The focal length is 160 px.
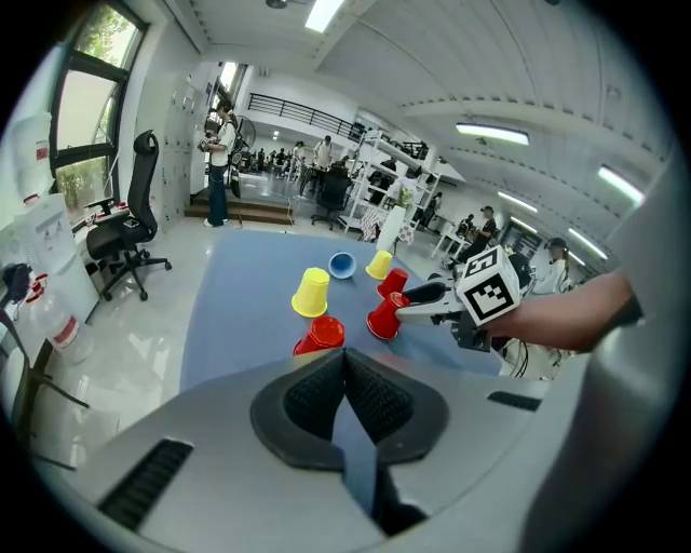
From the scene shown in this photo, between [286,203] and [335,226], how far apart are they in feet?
3.544

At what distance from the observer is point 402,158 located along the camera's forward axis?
293.0 centimetres

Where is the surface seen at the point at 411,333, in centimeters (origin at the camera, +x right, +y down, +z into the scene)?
(16.4, 14.9, 35.8)

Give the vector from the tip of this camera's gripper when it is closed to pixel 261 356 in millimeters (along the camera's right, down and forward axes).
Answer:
(-131, 77, 105)

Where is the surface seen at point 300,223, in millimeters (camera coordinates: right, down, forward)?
(-780, -883, 2885)

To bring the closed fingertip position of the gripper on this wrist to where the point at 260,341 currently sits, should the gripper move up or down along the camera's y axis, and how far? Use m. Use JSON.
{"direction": "down", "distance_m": 0.061}

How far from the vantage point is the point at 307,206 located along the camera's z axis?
11.123 ft

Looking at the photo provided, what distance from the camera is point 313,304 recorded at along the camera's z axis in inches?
12.04

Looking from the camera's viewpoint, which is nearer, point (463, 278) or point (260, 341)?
point (463, 278)

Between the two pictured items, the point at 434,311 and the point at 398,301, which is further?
the point at 398,301

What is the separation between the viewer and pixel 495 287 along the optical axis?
0.518ft

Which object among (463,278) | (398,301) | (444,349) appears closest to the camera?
(463,278)

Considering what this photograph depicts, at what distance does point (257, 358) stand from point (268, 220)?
267.7cm

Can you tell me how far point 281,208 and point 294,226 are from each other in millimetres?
431

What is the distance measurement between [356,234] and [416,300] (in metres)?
3.104

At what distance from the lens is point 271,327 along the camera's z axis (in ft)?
0.867

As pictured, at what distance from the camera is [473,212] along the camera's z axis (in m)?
4.603

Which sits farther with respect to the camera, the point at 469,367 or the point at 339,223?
the point at 339,223

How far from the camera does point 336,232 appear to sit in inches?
120.81

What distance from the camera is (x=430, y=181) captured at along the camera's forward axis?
132.45 inches

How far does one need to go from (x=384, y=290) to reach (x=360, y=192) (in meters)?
2.944

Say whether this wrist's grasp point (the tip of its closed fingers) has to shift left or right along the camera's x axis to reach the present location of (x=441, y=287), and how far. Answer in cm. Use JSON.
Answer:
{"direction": "right", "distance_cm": 17.4}

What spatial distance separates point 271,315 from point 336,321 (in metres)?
0.139

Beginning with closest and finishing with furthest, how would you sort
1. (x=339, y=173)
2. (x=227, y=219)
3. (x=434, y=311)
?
(x=434, y=311) < (x=227, y=219) < (x=339, y=173)

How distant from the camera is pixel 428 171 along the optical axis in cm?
309.8

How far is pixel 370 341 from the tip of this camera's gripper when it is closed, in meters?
0.219

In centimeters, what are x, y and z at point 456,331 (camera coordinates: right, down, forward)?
(19.0, 10.1, 23.3)
